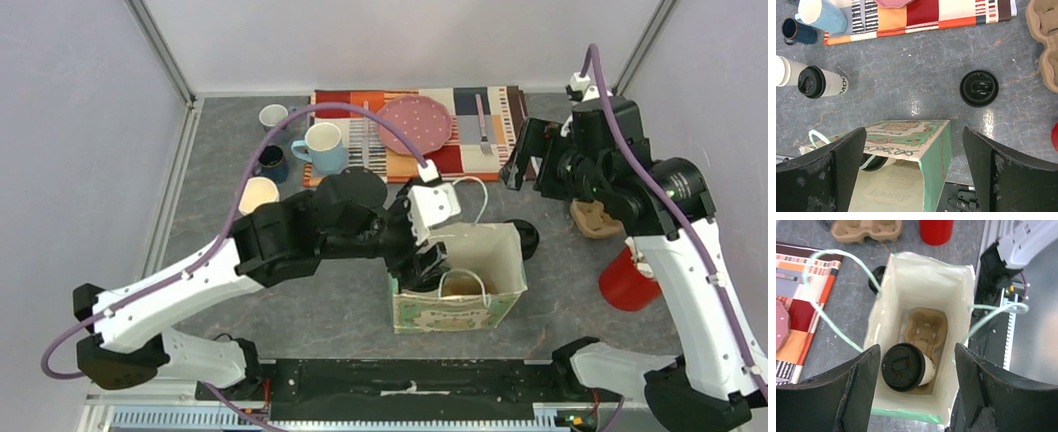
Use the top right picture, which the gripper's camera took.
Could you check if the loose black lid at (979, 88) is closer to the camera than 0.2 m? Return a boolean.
false
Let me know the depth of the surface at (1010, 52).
0.412 m
